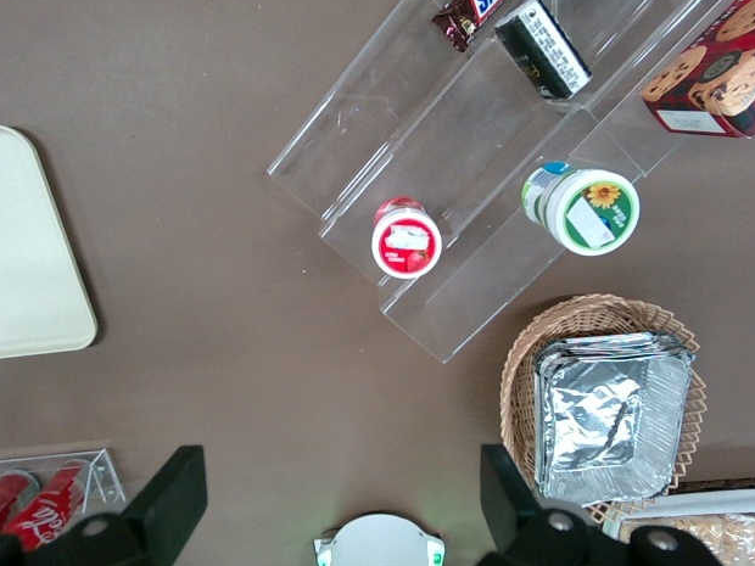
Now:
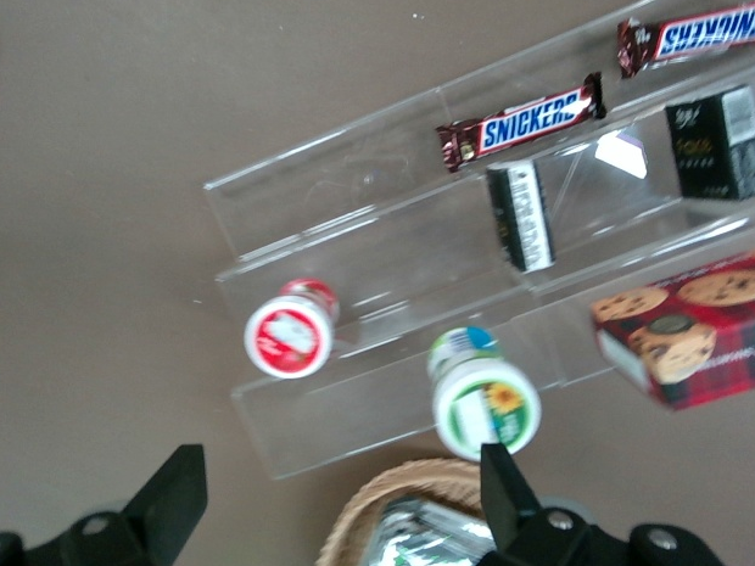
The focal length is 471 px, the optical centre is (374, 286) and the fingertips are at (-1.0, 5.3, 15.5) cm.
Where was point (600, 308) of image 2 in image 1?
[651, 90]
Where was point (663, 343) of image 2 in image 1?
[719, 84]
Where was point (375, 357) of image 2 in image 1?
[476, 234]
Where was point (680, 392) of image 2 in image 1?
[752, 115]
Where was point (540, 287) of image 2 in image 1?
[588, 104]
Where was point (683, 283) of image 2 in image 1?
[717, 29]
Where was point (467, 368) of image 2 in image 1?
[561, 188]
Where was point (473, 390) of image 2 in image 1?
[576, 199]
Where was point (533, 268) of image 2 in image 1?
[576, 89]
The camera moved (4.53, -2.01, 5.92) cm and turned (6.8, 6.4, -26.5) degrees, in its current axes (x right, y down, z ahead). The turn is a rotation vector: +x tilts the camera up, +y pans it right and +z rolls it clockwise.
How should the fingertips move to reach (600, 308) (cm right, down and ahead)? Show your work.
Match in image 1: (651, 90)
Lens distortion: small
Corrected for the turn = (651, 90) rotated by (-6.8, -6.4, 26.5) degrees = (620, 279)
Disparity in y = 279 - 308 = -29 px
Pixels from centre = 279 - 286 = -7 px
Depth = (focal length × move down - pixels from centre × move ahead) / disparity = (471 × (-2.01) - (-7) × 5.92) / (-29) = (-946.71 - (-41.44)) / (-29) = -905.27 / (-29) = 31.2 cm
Right of the camera = (x - centre x) × depth / focal length = (600 - 374) × 31.2 / 471 = 15.0 cm
Down from the camera = (y - centre y) × depth / focal length = (308 - 286) × 31.2 / 471 = 1.5 cm
From the fingertips = (right, down, depth) - fingertips = (15.0, 1.5, 31.2) - (-1.0, 5.3, 15.5) = (16.0, -3.8, 15.7) cm
Would the fingertips close on that exact spot? no
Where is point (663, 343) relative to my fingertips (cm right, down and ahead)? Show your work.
Match in image 1: (719, 84)
Lens distortion: small
Corrected for the turn = (719, 84) rotated by (-6.8, -6.4, 26.5) degrees = (674, 302)
Disparity in y = 302 - 343 = -41 px
Pixels from centre = 302 - 286 = 16 px
Depth = (focal length × move down - pixels from centre × move ahead) / disparity = (471 × (-2.01) - 16 × 5.92) / (-41) = (-946.71 - 94.72) / (-41) = -1041.43 / (-41) = 25.4 cm
Right of the camera = (x - centre x) × depth / focal length = (663 - 374) × 25.4 / 471 = 15.6 cm
Down from the camera = (y - centre y) × depth / focal length = (343 - 286) × 25.4 / 471 = 3.1 cm
From the fingertips = (right, down, depth) - fingertips = (15.6, 3.1, 25.4) - (-1.0, 5.3, 15.5) = (16.6, -2.2, 9.9) cm
Would the fingertips close on that exact spot? no
